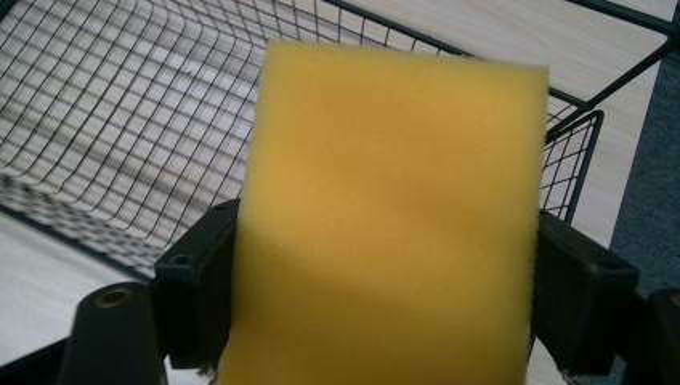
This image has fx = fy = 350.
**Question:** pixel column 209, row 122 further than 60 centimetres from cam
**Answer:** No

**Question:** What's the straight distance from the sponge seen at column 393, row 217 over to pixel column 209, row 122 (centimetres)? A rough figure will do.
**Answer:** 19 centimetres

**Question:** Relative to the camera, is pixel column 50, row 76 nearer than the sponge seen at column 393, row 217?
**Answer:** No

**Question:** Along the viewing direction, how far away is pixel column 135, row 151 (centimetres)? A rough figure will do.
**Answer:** 23 centimetres

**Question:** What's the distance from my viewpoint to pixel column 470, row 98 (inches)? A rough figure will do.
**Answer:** 3 inches

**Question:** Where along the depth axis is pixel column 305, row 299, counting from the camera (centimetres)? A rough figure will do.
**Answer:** 8 centimetres

